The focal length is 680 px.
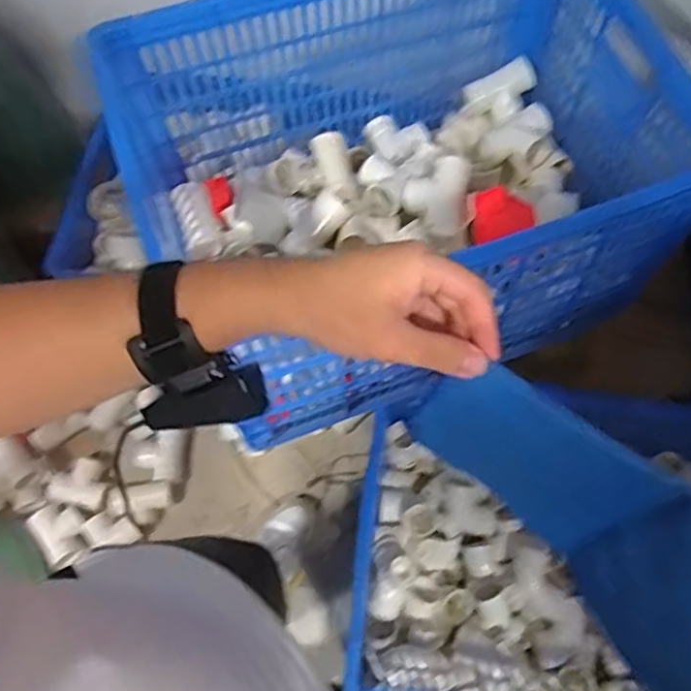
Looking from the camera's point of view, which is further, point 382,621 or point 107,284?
point 382,621

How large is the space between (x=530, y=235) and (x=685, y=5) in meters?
0.725

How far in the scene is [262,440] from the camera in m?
1.021

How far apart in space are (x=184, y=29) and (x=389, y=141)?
15.11 inches

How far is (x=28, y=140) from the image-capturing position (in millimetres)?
1349

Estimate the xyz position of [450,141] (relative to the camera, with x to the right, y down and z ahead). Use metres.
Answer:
(0.173, -0.338, 1.104)

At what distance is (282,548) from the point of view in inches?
51.89

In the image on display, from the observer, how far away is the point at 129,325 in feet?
1.260

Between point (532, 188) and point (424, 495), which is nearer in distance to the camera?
point (532, 188)

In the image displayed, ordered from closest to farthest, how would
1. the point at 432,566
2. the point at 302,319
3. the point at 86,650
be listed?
the point at 86,650
the point at 302,319
the point at 432,566

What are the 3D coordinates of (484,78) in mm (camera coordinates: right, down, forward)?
(230, -445, 1102)

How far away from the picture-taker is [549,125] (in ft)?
3.418

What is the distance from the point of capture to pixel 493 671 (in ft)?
3.448

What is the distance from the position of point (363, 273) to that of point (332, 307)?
0.026 m

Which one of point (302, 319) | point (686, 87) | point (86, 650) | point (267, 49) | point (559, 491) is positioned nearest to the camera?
point (86, 650)

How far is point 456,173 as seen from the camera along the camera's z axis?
3.218 feet

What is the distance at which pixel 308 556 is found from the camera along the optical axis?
4.430 feet

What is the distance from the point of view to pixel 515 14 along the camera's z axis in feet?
3.320

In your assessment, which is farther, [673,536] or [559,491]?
[559,491]

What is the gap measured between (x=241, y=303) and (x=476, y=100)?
2.883ft

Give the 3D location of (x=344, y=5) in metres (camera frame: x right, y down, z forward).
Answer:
(-0.001, -0.468, 0.919)

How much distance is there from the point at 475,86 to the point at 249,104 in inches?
14.90

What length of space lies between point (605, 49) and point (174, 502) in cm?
112.3
